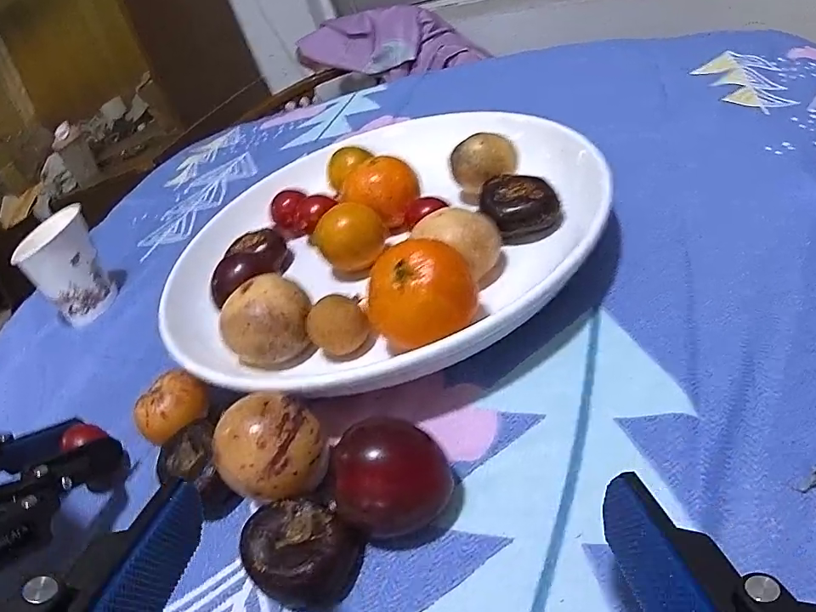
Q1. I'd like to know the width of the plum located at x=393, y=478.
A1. It's about 41 mm across.

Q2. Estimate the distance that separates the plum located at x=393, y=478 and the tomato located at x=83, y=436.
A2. That's roughly 171 mm.

